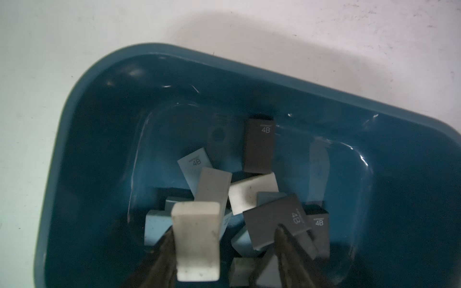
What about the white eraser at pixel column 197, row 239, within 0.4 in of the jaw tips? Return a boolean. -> false
